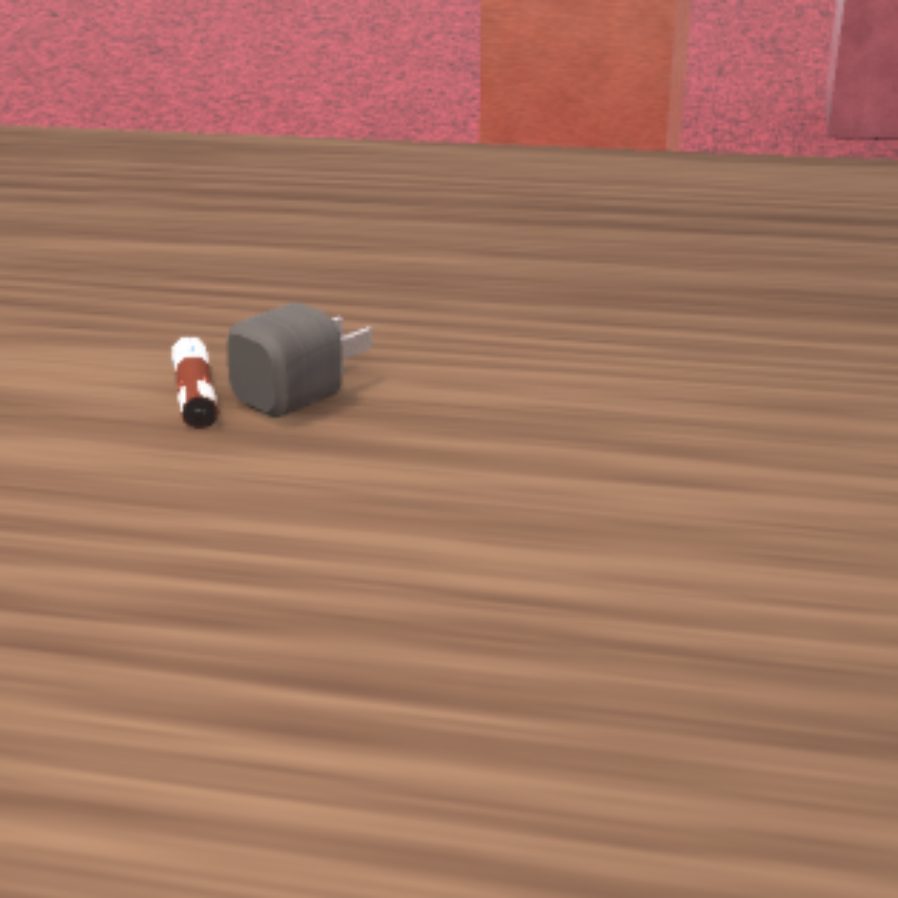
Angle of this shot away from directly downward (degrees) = 63
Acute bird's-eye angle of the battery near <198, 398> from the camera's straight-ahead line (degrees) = 12
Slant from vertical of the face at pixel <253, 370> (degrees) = 0
